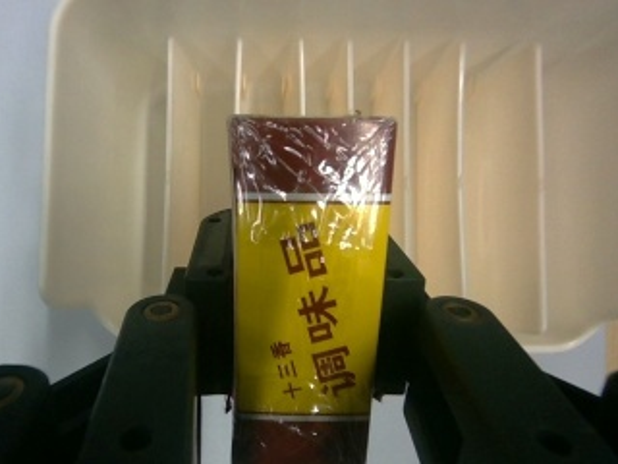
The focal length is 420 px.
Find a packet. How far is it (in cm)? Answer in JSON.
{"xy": [311, 290], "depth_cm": 7.5}
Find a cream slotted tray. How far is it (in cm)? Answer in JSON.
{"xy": [99, 194], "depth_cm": 18.5}
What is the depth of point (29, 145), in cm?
24.8
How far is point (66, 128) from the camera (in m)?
0.160
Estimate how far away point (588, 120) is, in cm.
19.0
